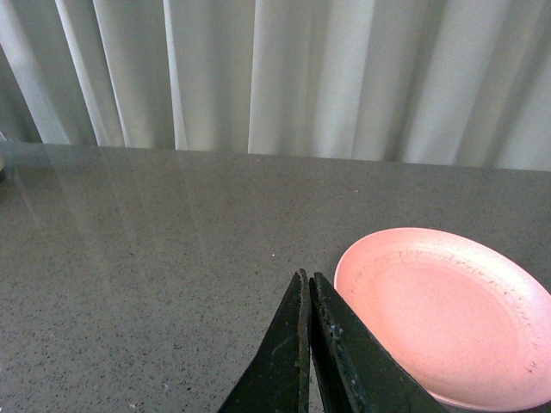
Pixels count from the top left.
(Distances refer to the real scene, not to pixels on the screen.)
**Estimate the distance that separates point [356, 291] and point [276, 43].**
423 mm

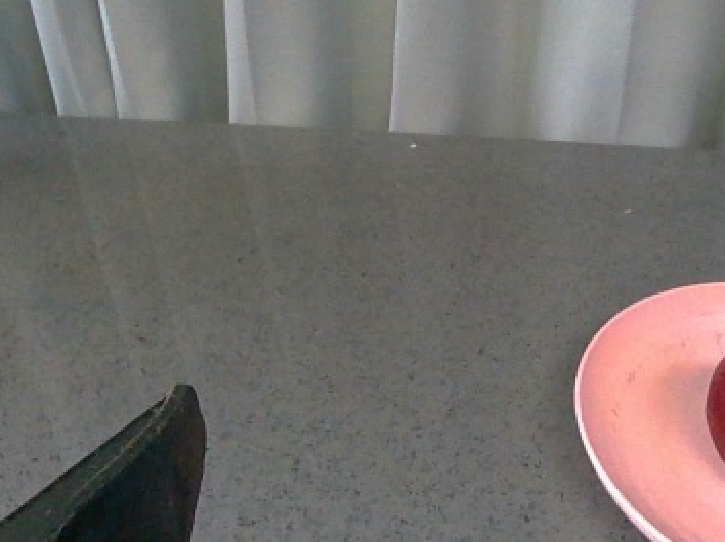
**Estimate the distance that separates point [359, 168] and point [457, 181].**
86 mm

